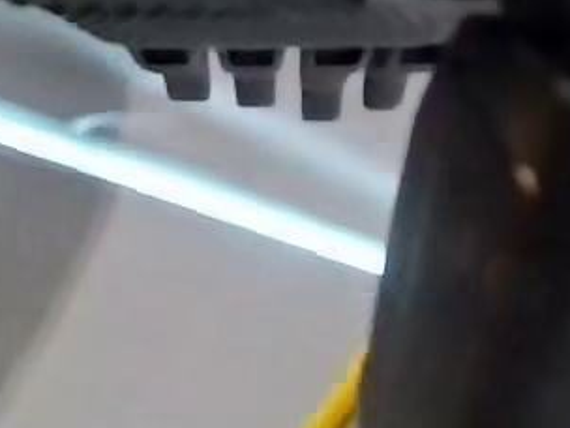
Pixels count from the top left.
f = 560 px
In this image, the depth of pixel [426, 222] is roughly six centimetres.
Depth-wise, of pixel [295, 30] and pixel [540, 107], the nearer is pixel [540, 107].
From where the picture was taken, pixel [360, 44] is about seven centimetres away.
Pixel [383, 423] sits seven centimetres from the camera.
Along the camera's viewing axis, pixel [422, 34] is six centimetres out.
